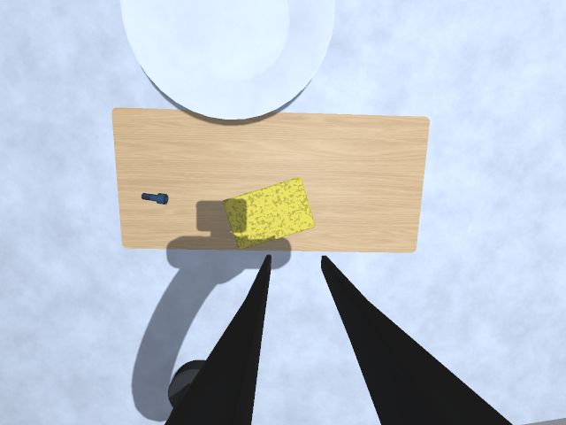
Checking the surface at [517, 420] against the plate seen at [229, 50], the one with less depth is the plate seen at [229, 50].
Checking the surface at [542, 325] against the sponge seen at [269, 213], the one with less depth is the sponge seen at [269, 213].
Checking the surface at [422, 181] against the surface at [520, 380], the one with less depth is the surface at [422, 181].
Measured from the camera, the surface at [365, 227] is 12.8 in away.
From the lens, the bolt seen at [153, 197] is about 11.9 in away.
